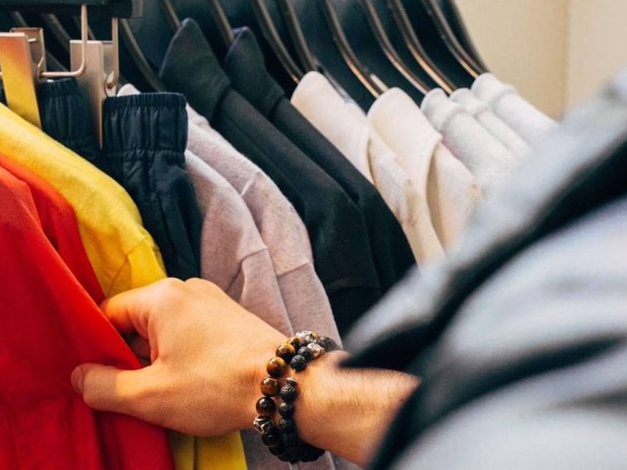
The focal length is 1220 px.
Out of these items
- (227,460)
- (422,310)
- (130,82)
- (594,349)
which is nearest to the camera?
(594,349)

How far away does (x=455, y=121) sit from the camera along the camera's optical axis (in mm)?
1279

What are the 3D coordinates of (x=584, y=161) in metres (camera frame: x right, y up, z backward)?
(0.07, 0.02, -0.33)

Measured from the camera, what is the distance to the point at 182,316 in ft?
2.98

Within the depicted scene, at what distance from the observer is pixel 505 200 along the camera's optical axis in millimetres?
354

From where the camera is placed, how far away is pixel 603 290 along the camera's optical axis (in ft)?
0.96

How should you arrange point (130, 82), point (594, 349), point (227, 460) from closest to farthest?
point (594, 349) → point (227, 460) → point (130, 82)

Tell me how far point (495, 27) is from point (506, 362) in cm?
235

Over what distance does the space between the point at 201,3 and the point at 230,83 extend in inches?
5.2

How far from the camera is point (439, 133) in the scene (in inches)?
48.5

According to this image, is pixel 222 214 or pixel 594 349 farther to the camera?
pixel 222 214

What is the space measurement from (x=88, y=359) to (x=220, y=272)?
0.48 feet

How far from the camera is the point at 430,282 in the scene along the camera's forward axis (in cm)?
36

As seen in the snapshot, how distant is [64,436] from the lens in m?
0.91

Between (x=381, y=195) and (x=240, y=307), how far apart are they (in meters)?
0.24

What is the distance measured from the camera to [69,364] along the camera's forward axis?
0.89 meters

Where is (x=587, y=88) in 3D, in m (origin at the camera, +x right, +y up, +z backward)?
(0.59, 0.31, -2.63)

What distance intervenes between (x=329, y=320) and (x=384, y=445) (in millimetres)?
676

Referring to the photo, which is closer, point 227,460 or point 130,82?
point 227,460

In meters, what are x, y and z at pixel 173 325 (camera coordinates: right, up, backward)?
(-0.10, -0.07, -0.90)

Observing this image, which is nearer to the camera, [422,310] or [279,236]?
[422,310]

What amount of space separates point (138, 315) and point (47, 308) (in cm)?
7

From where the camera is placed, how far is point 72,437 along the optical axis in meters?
0.91
